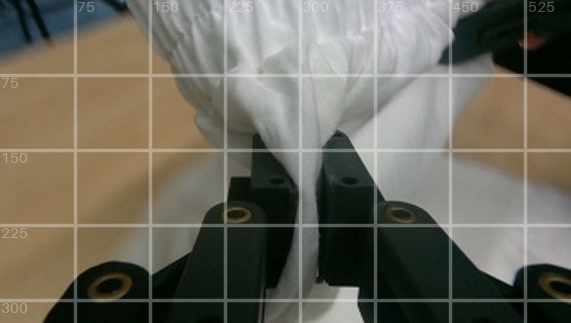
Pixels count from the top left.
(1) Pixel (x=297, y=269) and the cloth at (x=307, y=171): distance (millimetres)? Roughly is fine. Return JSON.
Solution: {"estimate_mm": 22}
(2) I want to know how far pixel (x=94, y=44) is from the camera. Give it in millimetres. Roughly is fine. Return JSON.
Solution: {"estimate_mm": 418}
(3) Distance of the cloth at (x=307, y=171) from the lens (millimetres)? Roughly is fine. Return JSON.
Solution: {"estimate_mm": 86}
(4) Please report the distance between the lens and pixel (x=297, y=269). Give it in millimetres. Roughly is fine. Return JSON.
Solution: {"estimate_mm": 83}
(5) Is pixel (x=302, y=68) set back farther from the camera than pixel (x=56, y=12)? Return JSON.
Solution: {"estimate": false}
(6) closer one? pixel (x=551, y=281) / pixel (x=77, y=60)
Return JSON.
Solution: {"estimate": "pixel (x=551, y=281)"}
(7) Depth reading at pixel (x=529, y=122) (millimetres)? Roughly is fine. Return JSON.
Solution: {"estimate_mm": 395}
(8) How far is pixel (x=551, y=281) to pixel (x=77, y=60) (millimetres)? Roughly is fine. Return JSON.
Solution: {"estimate_mm": 456}
